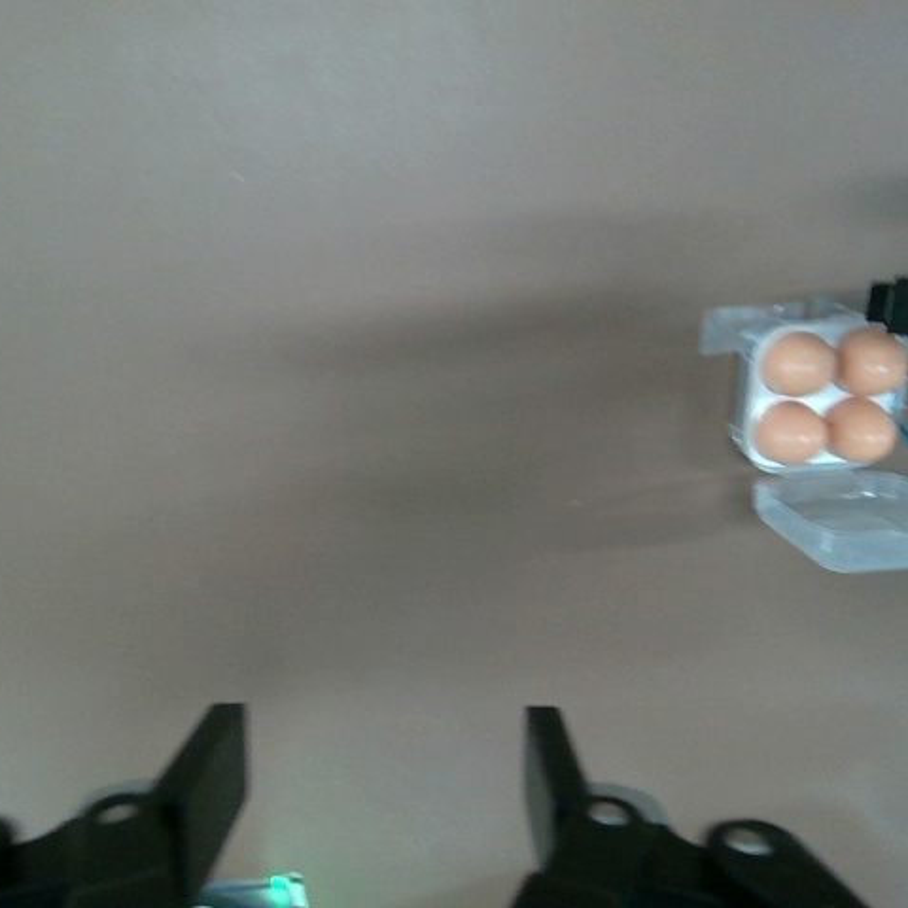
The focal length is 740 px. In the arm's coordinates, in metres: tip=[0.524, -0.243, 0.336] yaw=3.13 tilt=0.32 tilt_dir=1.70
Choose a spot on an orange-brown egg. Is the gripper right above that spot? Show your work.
Orange-brown egg: pixel (861, 424)
Going straight down, the gripper lands at: (389, 350)
Error right in the image ≈ 0.301 m
Error up in the image ≈ -0.046 m
Image right, in the arm's axes = (cos(yaw), sin(yaw)) = (cos(3.13), sin(3.13)) = (-1.000, 0.012)
Image up, in the arm's axes = (-sin(yaw), cos(yaw)) = (-0.012, -1.000)
Move = error right * image right + error up * image up = 0.301 * (-1.000, 0.012) + (-0.046) * (-0.012, -1.000) = (-0.300, 0.050) m
Goal = tip + move = (0.524, -0.243) + (-0.300, 0.050) = (0.224, -0.193) m
Distance to move = sqrt((-0.300)^2 + 0.050^2) = 0.304 m
Lined up (within 0.02 m)? 0.304 >= 0.02, so no
